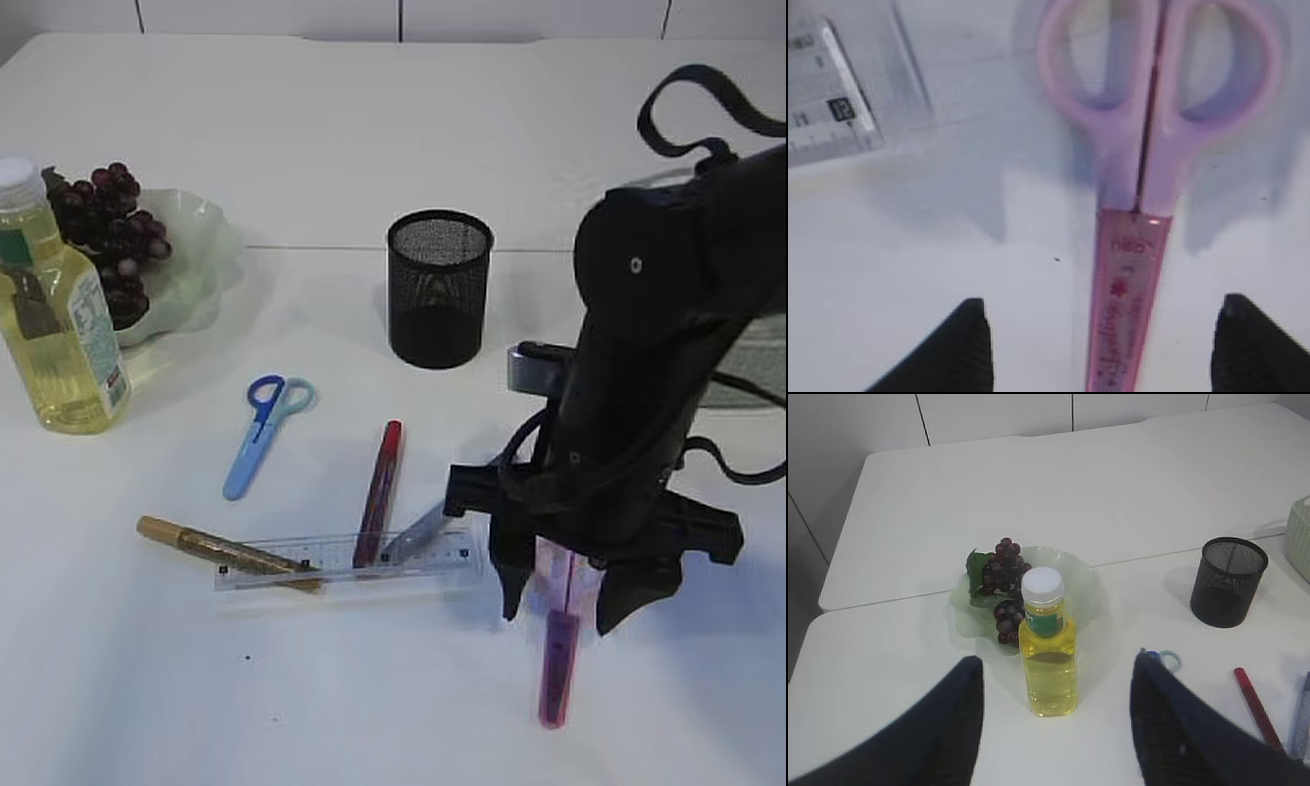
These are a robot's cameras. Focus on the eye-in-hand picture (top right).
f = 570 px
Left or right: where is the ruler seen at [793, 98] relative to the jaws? left
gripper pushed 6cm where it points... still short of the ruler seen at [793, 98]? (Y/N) N
